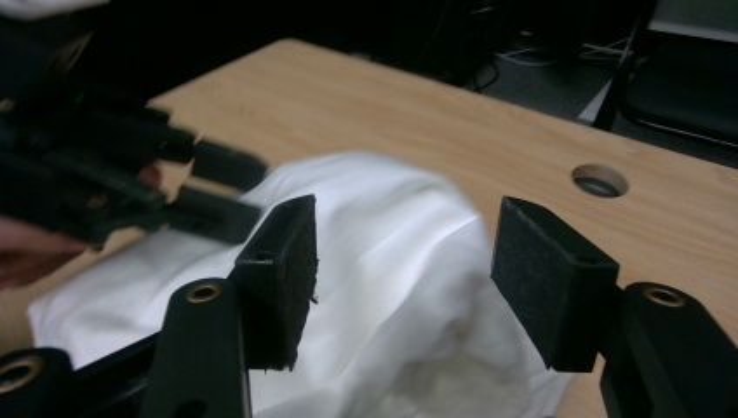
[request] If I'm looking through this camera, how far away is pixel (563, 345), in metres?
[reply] 0.071 m from the camera.
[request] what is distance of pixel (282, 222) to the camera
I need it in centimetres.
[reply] I'd estimate 8.2 cm.
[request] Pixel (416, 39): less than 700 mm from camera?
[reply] No
